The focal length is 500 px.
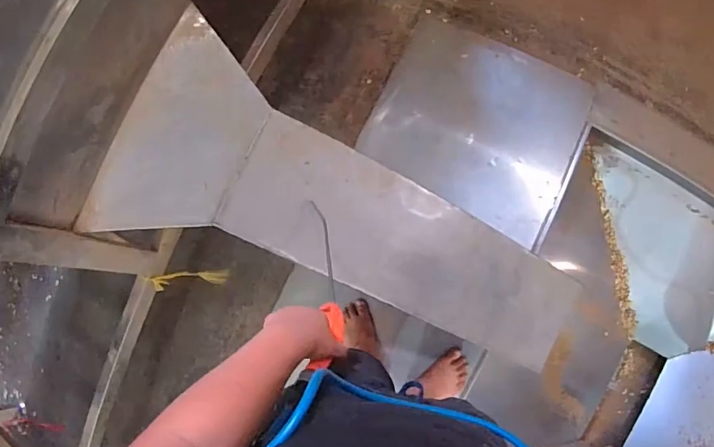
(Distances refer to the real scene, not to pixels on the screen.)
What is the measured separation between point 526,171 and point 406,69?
0.45 meters

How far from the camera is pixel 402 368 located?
1.29 meters

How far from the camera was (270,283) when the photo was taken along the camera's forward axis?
1389 mm

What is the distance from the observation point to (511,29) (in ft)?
4.50

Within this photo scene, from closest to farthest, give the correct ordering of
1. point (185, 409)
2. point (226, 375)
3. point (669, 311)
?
point (185, 409), point (226, 375), point (669, 311)

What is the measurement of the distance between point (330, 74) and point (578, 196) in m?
0.83

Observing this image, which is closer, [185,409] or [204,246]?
[185,409]

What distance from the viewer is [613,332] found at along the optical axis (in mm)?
1468

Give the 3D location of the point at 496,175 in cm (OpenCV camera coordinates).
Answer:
(38.0, -13.6, 133.0)

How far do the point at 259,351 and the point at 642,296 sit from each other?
1405mm

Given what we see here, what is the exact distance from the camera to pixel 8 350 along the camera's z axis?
1.47 m

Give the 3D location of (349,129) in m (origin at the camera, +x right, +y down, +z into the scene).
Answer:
(-0.022, -0.269, 1.410)

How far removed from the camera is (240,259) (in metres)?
1.44

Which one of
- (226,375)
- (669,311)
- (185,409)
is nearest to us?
(185,409)

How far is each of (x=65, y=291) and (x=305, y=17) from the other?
1.21 m

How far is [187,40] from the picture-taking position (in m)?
0.86

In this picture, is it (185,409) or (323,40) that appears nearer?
(185,409)

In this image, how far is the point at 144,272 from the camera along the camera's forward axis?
3.462 ft

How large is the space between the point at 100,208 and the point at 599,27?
1.42 metres

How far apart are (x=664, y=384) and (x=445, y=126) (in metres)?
1.14

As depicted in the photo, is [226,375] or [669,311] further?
[669,311]

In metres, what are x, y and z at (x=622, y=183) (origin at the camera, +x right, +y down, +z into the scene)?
(0.806, -0.145, 1.371)

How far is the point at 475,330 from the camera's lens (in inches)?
41.98
